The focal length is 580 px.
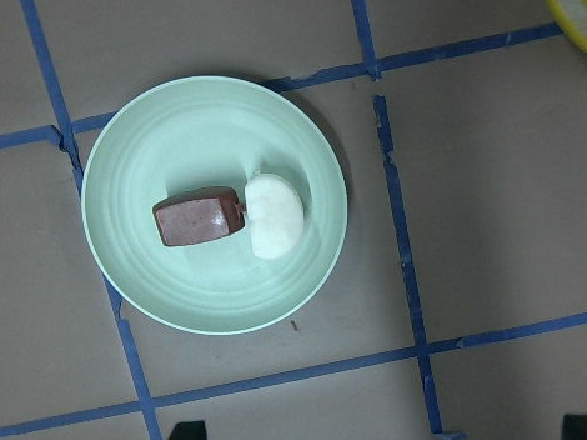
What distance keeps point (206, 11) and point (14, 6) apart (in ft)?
0.460

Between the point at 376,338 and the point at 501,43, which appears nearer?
the point at 501,43

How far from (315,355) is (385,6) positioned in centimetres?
28.5

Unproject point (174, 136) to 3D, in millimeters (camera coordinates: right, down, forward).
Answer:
(-91, -64, 452)

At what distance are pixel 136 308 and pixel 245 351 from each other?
98 mm

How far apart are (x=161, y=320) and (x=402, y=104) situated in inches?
9.94

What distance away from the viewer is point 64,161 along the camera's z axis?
0.465m

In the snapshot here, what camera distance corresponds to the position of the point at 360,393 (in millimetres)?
496

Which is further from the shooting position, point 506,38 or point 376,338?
point 376,338

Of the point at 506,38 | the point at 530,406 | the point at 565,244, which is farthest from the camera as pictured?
the point at 530,406

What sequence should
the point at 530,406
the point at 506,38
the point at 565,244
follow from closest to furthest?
the point at 506,38 → the point at 565,244 → the point at 530,406

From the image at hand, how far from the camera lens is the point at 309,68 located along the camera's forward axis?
0.443 metres

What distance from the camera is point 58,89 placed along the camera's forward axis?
0.453m

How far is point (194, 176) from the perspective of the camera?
0.460 meters

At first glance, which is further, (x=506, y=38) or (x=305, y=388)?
(x=305, y=388)

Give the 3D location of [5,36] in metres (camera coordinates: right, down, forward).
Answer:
(-0.213, -0.136, 0.446)

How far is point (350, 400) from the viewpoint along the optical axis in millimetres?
498

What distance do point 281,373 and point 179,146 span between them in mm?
206

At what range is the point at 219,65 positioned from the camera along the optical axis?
0.446 meters

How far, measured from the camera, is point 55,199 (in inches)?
18.55

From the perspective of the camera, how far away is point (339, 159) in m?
0.457

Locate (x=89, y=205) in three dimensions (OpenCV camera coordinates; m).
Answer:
(-0.153, -0.011, 0.450)

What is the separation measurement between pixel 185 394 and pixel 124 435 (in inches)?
2.64
